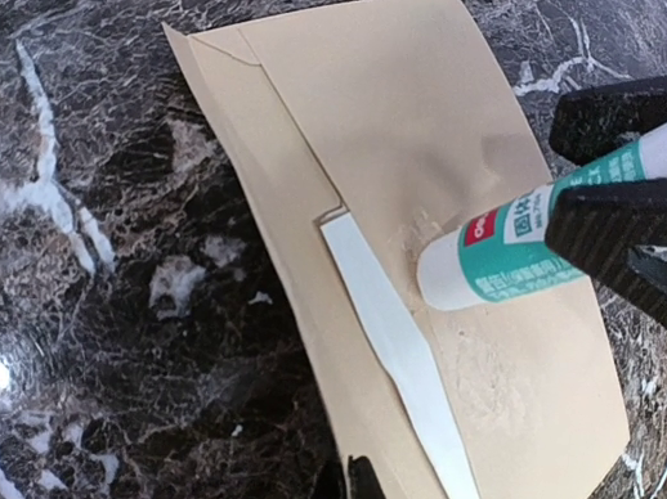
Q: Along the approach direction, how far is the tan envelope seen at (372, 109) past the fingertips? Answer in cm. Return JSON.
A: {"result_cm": 7.3}
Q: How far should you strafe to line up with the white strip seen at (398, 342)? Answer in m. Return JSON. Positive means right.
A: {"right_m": 0.014}
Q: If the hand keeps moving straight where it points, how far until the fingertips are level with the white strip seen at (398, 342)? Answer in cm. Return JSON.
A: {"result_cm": 3.7}
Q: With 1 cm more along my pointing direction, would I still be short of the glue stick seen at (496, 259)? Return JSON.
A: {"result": true}
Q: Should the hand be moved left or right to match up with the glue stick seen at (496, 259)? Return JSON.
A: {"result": "right"}
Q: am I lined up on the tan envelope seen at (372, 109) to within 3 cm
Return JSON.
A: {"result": false}
